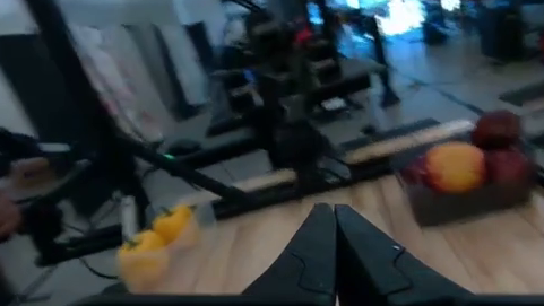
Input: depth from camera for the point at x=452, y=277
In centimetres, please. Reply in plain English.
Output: I'd say 44.0 cm.
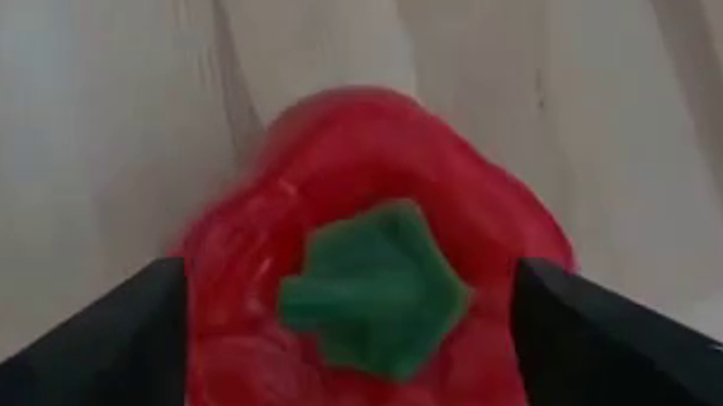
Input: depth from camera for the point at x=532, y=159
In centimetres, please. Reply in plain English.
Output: I'd say 21.8 cm.
